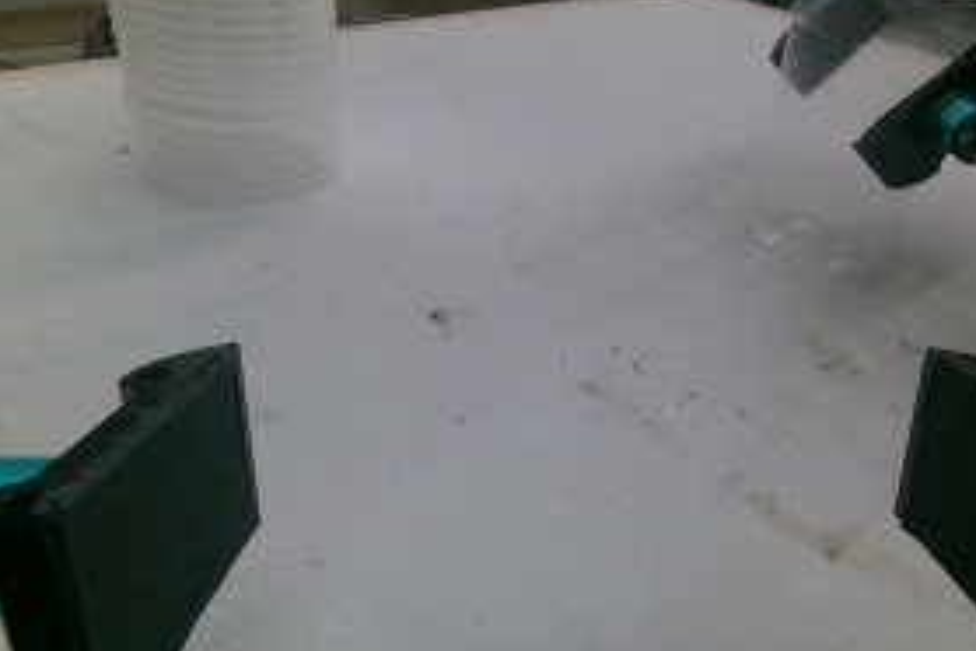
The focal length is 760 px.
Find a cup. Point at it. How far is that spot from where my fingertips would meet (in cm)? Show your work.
Where the fingertips would meet: at (572, 424), depth ~ 11.4 cm
Cup: at (222, 15), depth ~ 22.3 cm
Forward = object depth - fingertip depth = 22.3 - 11.4 = 10.9 cm
Right of the fingertips ~ -9.4 cm
Down from the fingertips ~ -11.3 cm
Distance = sqrt(forward**2 + right**2 + down**2) = sqrt(10.9**2 + (-9.4)**2 + (-11.3)**2) = 18.3 cm
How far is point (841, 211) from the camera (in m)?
0.314
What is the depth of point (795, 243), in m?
0.287
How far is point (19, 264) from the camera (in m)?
0.222
